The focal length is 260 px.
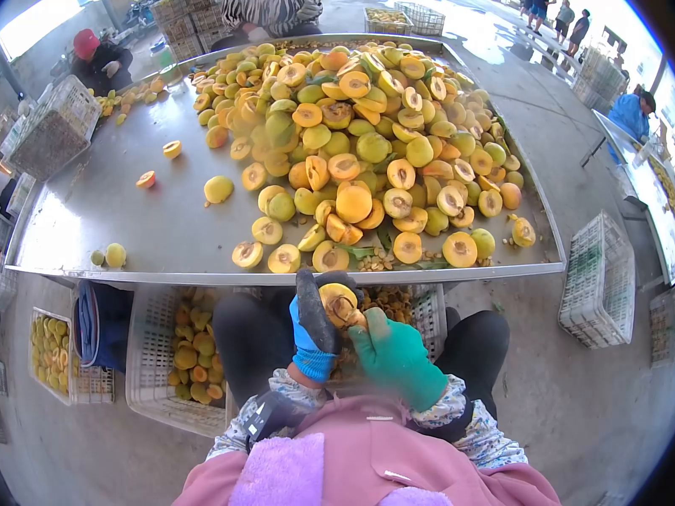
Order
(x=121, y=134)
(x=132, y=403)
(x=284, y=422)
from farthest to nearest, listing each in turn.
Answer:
1. (x=121, y=134)
2. (x=132, y=403)
3. (x=284, y=422)

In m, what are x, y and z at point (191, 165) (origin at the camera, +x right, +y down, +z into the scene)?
(-0.420, -0.257, 0.640)

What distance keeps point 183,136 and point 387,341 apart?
85.7cm

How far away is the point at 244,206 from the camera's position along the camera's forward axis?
560 millimetres

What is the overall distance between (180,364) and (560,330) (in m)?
1.471

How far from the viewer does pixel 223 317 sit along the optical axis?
1.357ft

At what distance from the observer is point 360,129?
50.9 centimetres

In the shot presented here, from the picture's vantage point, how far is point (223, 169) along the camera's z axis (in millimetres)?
618

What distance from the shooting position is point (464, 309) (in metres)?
0.834

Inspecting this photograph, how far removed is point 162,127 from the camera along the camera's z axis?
724 millimetres

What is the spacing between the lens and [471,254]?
0.463 m

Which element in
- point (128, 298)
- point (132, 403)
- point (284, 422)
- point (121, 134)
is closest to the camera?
point (284, 422)

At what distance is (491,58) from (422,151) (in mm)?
2453

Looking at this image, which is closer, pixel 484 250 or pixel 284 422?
pixel 284 422

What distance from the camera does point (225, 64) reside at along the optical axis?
0.682 m

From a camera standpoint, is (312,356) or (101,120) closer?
(312,356)

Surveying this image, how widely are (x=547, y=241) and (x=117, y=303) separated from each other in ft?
3.822

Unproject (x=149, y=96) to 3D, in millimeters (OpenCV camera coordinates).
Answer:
(-826, -709, 774)

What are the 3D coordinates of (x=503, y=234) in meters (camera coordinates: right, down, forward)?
(0.392, -0.044, 0.520)

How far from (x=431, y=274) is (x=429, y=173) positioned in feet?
0.703

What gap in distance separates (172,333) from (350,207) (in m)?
0.711

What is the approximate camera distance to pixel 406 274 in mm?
436
